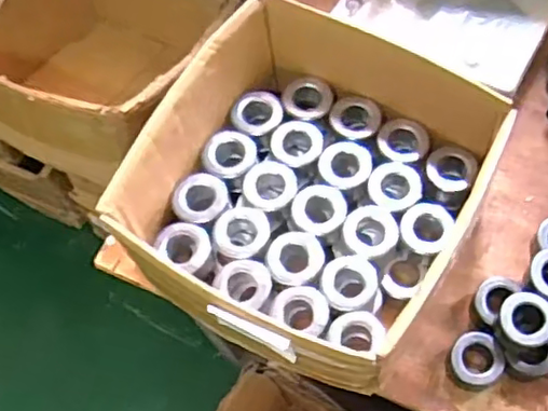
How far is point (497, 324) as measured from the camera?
0.693 metres

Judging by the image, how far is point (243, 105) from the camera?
80.8cm

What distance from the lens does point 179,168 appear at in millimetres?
772

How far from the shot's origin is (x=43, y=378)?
55.07 inches

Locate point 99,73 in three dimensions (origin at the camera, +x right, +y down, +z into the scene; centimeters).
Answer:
(-27.7, -20.8, 114.5)

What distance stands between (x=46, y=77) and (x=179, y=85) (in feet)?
1.742

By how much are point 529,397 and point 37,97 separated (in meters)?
0.708

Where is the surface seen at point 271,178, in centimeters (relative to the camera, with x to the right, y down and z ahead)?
(0.0, -2.9, 78.3)

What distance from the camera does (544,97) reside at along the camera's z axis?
863 millimetres

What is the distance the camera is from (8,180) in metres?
1.287

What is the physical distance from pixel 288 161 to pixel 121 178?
20.1 cm

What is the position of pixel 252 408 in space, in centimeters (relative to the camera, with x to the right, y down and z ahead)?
(-2.5, 25.2, 80.1)

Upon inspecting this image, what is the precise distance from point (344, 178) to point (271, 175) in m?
0.085

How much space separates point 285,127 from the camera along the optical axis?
78.7cm

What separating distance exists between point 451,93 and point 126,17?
60.1cm

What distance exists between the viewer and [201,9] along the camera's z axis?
1.076m

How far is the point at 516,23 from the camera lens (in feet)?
2.829
